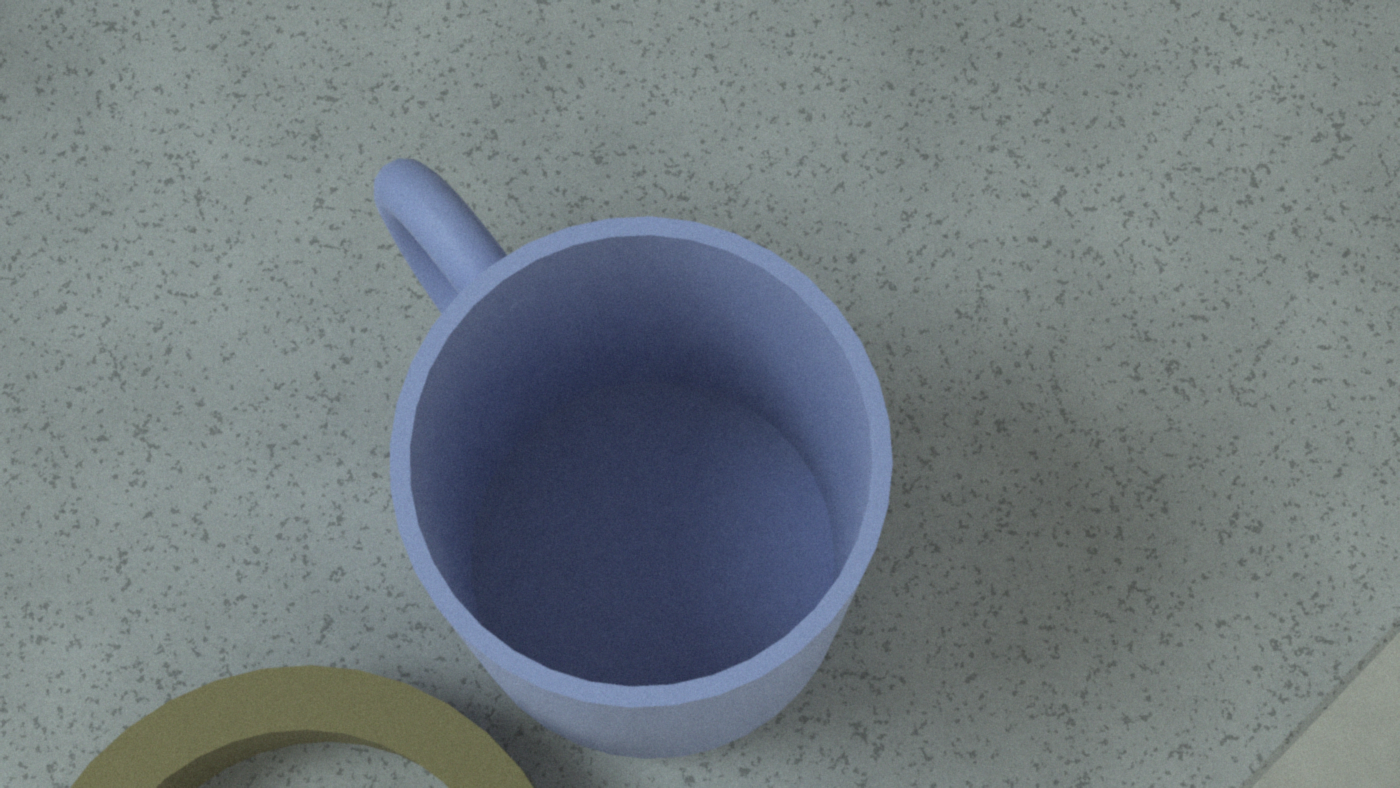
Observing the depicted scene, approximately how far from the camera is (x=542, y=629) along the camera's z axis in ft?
1.29

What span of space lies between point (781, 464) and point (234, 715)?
0.366 ft

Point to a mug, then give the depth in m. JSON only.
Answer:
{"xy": [632, 467], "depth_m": 0.401}

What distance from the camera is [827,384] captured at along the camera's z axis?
341 millimetres

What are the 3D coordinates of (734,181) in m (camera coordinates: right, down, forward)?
(0.007, -0.043, 0.420)

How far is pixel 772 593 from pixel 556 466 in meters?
0.05

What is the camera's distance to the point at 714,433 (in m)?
0.40

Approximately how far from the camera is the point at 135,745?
0.37 m

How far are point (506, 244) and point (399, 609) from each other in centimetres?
7.5

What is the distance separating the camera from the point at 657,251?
32.8 centimetres

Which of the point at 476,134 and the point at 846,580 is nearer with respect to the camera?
the point at 846,580

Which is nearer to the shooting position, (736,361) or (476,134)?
(736,361)

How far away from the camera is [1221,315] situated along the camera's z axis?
1.356 ft

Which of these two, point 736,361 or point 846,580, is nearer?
point 846,580

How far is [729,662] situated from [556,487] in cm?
4.7

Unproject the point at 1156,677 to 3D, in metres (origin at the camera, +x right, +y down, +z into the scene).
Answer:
(0.086, 0.054, 0.396)

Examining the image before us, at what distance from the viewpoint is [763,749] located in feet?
1.29

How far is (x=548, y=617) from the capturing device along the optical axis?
39.4 centimetres
